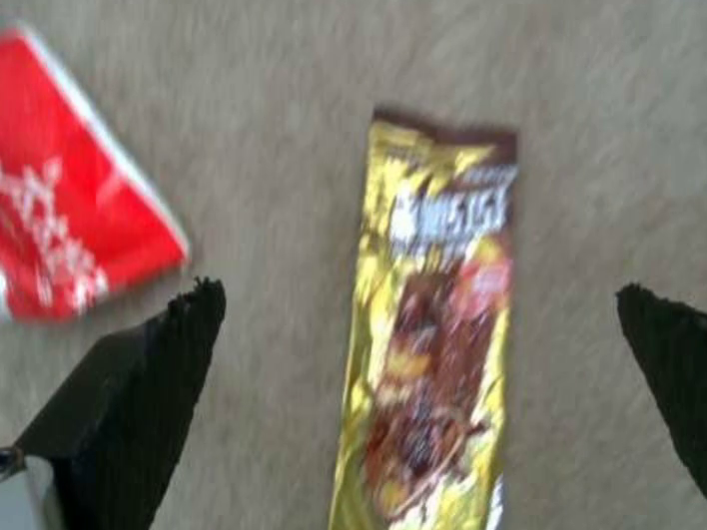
Is the packet near x=434, y=369 in excess of 0.11 meters from the lens? (yes/no) Yes.
i need the depth for the wrapper near x=35, y=219 Around 0.242 meters.
Quick one: depth of point x=696, y=50? Around 0.252 meters.
Relative to point x=394, y=491, how far back does point x=344, y=300 sit? Around 0.039 meters.
How long would a straight line from point x=440, y=113 to the packet near x=434, y=369 be? Around 0.107 meters.
